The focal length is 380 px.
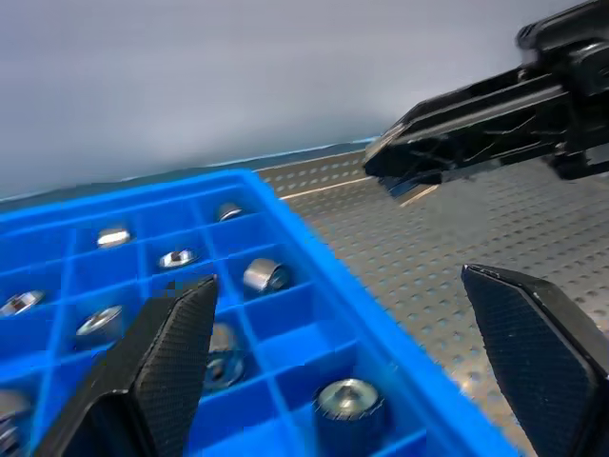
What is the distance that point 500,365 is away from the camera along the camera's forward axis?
0.285 feet

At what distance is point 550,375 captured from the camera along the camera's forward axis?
6.8 centimetres

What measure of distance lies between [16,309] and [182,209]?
14.4 centimetres

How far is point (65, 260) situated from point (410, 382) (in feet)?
0.81

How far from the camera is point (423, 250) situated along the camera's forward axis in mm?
374

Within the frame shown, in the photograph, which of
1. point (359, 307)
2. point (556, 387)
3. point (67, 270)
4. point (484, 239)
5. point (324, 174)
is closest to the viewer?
point (556, 387)

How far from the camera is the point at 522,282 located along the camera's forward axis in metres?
0.08

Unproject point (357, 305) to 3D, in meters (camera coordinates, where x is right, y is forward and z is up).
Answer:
(0.028, 0.208, -0.041)

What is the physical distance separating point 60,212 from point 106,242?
43 mm

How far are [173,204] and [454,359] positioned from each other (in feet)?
0.85

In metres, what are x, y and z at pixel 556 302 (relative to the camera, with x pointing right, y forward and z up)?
(0.049, 0.073, -0.014)

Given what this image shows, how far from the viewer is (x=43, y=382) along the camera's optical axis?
0.611ft

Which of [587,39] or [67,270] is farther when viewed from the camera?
[67,270]

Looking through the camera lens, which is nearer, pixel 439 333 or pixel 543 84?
pixel 543 84

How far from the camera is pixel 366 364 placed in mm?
201

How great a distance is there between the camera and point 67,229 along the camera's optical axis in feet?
0.98

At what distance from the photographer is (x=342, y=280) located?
0.754 feet

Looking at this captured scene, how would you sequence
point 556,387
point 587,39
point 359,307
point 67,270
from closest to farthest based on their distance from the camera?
point 556,387
point 587,39
point 359,307
point 67,270

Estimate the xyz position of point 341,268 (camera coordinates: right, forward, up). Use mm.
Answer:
(23, 242, -24)

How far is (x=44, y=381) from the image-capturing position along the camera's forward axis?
186mm

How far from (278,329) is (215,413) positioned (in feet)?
0.27

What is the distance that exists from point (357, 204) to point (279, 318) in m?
0.24

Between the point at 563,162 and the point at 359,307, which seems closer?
the point at 563,162
